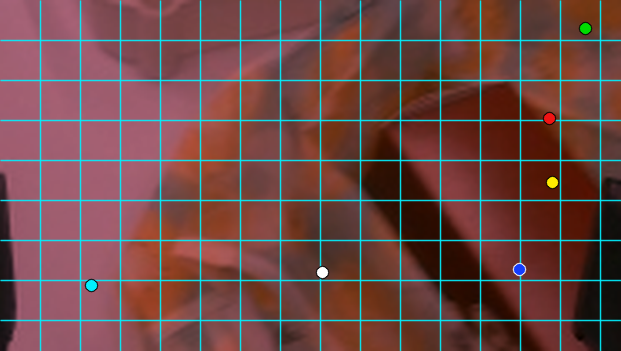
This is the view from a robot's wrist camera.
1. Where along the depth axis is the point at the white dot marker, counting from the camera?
8.9 inches.
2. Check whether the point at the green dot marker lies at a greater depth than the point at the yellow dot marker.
Yes.
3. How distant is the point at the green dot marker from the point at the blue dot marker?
4.9 inches.
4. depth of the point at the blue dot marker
8.1 inches.
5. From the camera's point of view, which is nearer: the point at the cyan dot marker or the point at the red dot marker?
The point at the cyan dot marker.
